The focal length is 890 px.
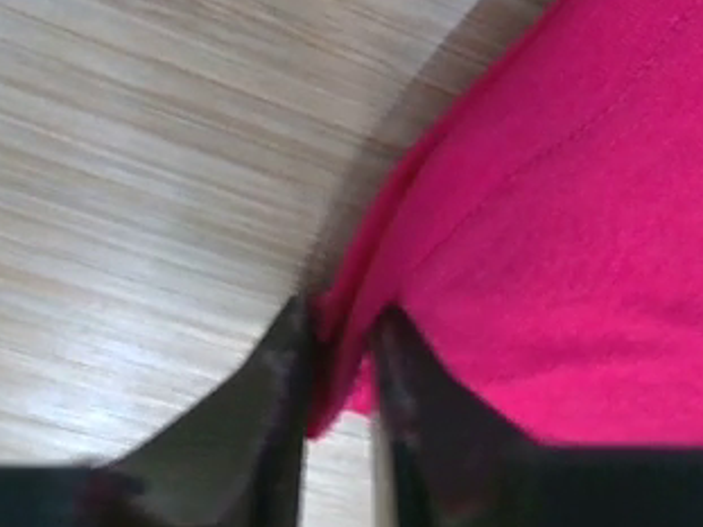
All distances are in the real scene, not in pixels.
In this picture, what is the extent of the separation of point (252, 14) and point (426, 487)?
69 mm

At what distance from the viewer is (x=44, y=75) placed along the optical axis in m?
0.121

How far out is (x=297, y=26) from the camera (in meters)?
0.118

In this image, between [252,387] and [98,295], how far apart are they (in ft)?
0.168

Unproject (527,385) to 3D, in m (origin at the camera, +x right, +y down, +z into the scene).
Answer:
(0.032, 0.022, 0.161)

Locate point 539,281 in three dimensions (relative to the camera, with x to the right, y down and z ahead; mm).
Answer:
(31, 3, 146)

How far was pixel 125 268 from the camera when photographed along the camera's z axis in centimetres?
14.4

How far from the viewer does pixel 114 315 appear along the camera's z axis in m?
0.150

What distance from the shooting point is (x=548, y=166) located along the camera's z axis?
13.2cm

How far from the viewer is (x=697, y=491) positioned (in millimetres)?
34

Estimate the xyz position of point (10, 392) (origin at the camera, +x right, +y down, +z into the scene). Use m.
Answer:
(-0.061, 0.023, 0.161)

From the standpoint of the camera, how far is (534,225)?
0.457ft

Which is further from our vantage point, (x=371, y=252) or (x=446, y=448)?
(x=371, y=252)

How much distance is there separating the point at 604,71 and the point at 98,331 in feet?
0.304

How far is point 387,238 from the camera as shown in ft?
0.453

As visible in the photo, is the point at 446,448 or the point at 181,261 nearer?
the point at 446,448

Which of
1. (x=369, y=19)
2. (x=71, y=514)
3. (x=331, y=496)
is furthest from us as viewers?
(x=331, y=496)

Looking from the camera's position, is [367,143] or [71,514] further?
[367,143]

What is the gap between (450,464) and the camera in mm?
83

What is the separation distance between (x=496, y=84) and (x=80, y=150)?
2.39 inches

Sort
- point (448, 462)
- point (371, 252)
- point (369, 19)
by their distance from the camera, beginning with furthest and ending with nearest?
point (371, 252) > point (369, 19) > point (448, 462)

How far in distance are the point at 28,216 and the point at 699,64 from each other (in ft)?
0.333

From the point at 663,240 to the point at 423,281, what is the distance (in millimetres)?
39
